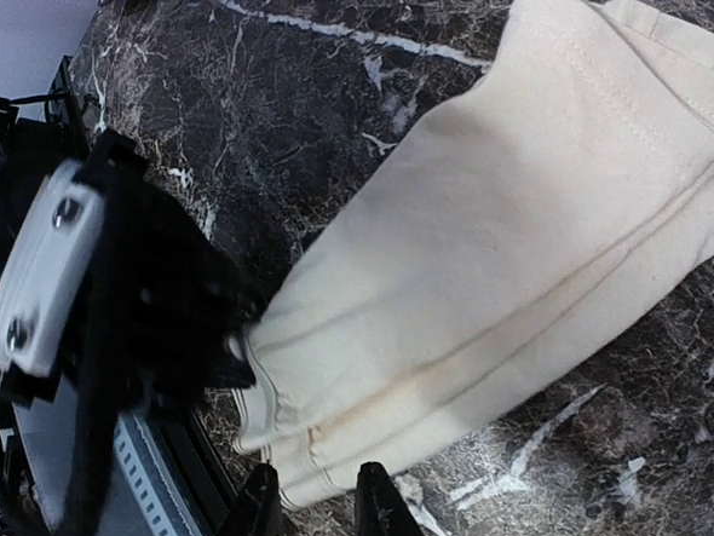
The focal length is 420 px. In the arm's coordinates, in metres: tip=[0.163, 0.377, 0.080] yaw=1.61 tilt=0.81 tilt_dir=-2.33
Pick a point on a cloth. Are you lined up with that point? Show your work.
Cloth: at (540, 208)
Where the gripper would land if it went straight down: (418, 444)
Offset right in the picture: about 0.048 m
Offset up in the picture: about 0.080 m
Picture right, in the arm's axes = (cos(yaw), sin(yaw)) = (cos(1.61), sin(1.61)) = (-0.039, 0.999)
Picture up, in the arm's axes = (-sin(yaw), cos(yaw)) = (-0.999, -0.039)
Move = offset right * picture right + offset up * picture up = 0.048 * (-0.039, 0.999) + 0.080 * (-0.999, -0.039) = (-0.082, 0.045) m
Goal = tip + move = (0.163, 0.377) + (-0.082, 0.045) = (0.081, 0.422) m
Distance to move = sqrt((-0.082)^2 + 0.045^2) = 0.094 m
Lined up (within 0.02 m)? 0.094 >= 0.02, so no
